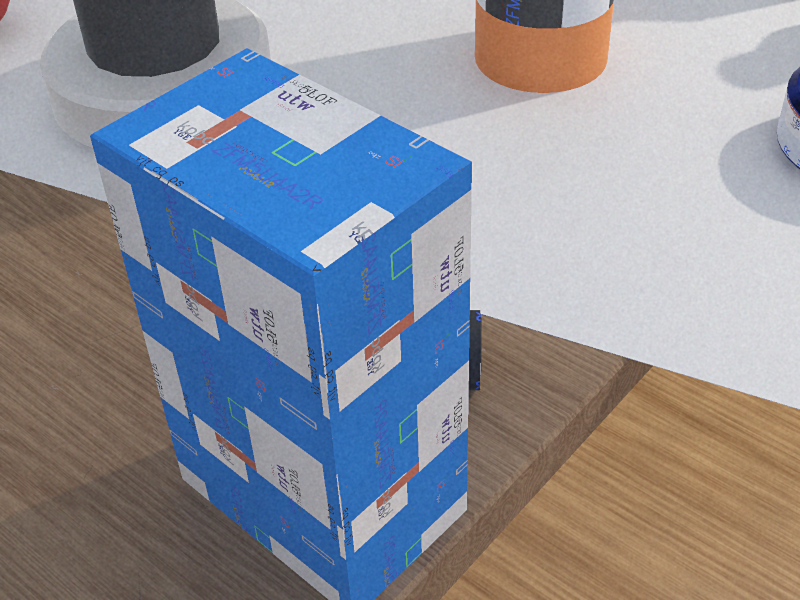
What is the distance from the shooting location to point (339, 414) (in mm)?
321

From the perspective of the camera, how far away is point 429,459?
38.0cm

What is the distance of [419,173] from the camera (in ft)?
1.010

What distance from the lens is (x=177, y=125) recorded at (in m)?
0.328

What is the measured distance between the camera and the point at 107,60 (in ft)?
1.914

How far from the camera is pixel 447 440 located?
1.258 feet

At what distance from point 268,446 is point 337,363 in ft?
0.215

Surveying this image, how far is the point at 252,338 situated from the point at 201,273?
2.4 cm

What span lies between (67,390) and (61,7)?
0.330m

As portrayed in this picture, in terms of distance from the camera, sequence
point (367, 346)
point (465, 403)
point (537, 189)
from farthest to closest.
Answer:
point (537, 189)
point (465, 403)
point (367, 346)

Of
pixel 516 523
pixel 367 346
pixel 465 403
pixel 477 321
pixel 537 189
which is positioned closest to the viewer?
pixel 367 346

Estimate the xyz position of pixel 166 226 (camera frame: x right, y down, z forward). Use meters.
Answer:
(-0.067, -0.021, 0.324)

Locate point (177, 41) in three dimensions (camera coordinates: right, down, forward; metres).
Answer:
(-0.113, -0.132, 0.576)

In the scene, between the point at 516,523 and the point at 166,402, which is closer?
the point at 166,402

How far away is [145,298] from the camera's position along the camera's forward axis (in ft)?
1.197

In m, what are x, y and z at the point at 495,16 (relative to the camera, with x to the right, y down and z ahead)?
(0.051, -0.152, 0.605)

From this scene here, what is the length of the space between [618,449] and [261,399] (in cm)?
102.8

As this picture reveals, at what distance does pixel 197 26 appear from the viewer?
0.581 meters

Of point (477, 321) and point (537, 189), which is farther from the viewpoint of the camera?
point (537, 189)

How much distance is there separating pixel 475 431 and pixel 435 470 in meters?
0.068

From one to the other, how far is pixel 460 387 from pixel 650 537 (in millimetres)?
923

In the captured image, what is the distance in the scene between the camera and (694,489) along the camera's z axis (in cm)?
127.4
